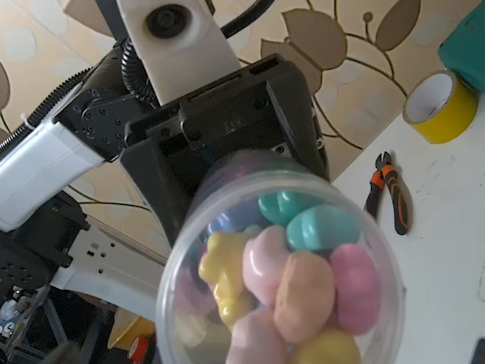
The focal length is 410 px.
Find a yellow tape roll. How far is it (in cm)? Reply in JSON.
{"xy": [447, 106], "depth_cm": 53.0}
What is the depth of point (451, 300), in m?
0.436
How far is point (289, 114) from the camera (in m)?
0.198
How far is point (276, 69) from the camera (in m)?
0.207
